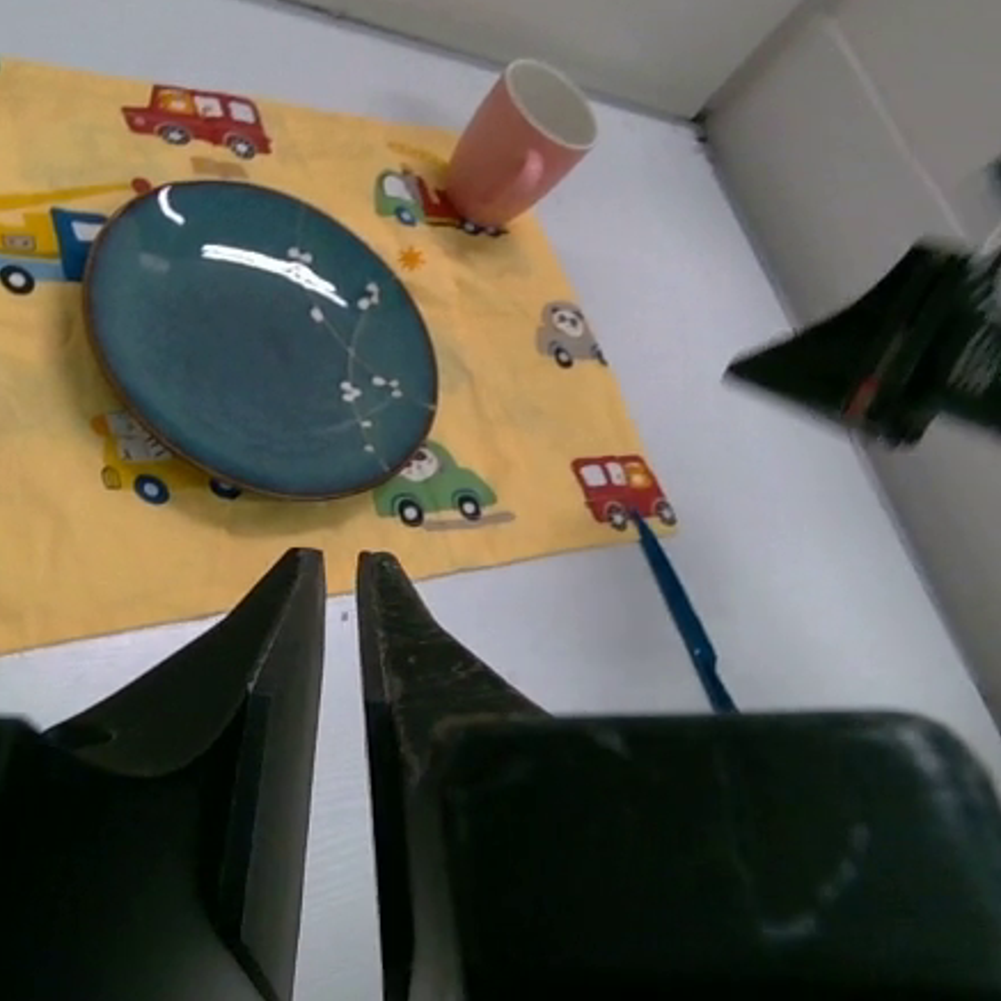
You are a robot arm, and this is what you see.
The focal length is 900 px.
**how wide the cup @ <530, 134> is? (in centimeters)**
Somewhere near 7.6 cm.

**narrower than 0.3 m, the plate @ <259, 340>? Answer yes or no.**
Yes

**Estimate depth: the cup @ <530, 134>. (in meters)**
Estimated at 0.603 m.

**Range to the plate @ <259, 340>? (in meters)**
Estimated at 0.522 m.

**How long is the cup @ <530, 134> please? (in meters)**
close to 0.117 m

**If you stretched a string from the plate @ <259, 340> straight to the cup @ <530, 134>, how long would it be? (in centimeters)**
About 24.3 cm, straight-line.

